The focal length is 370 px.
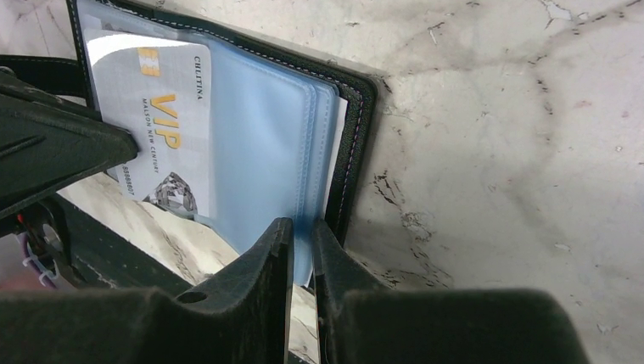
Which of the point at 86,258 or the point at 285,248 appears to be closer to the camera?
the point at 285,248

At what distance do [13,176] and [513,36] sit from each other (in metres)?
0.20

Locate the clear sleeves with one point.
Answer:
(304,230)

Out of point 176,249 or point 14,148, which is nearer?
point 14,148

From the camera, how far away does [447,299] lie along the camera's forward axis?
1.31 inches

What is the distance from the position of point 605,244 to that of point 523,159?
0.102 ft

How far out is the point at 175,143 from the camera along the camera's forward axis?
0.17m

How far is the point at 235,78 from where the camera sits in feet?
0.45

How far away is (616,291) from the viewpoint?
0.339 feet

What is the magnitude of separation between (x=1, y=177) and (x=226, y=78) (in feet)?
0.36

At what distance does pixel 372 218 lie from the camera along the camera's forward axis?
0.455 ft

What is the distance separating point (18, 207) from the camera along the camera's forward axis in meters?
0.16

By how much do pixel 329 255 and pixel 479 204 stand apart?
5.0 cm

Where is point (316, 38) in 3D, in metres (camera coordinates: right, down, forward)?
(-0.002, -0.048, 0.122)

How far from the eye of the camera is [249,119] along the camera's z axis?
14.2 centimetres

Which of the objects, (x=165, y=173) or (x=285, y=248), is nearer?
(x=285, y=248)

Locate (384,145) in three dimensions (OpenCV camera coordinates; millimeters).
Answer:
(21, -12, 124)

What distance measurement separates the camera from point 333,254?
103mm
